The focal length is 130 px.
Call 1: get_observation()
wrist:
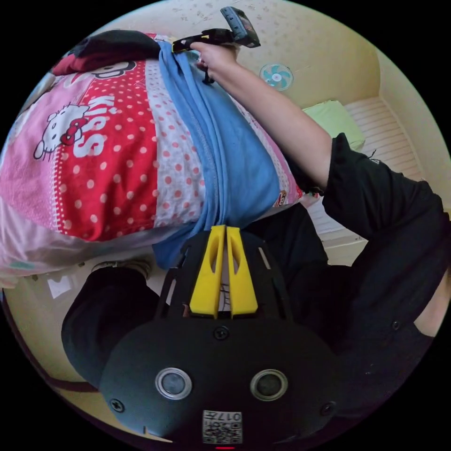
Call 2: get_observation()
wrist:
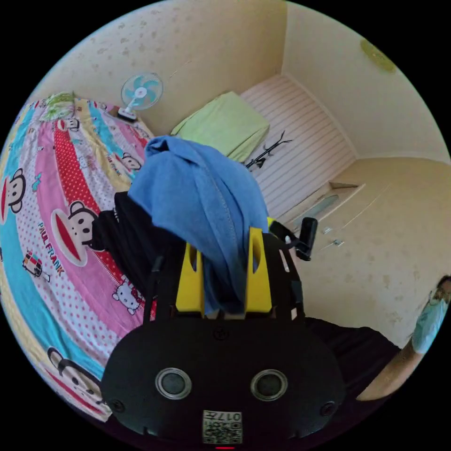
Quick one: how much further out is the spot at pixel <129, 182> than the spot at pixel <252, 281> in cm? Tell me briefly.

Something like 38.3cm.

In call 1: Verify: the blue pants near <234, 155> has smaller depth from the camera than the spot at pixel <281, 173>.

yes

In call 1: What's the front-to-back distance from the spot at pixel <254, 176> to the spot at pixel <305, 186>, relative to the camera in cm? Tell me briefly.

That's about 32.2cm.

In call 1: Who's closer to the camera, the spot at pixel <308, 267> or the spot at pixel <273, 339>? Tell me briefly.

Pretty sure it's the spot at pixel <273, 339>.

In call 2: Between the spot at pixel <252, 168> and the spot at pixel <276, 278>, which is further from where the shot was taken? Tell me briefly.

Probably the spot at pixel <252, 168>.

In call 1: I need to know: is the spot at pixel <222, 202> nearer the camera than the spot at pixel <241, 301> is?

no

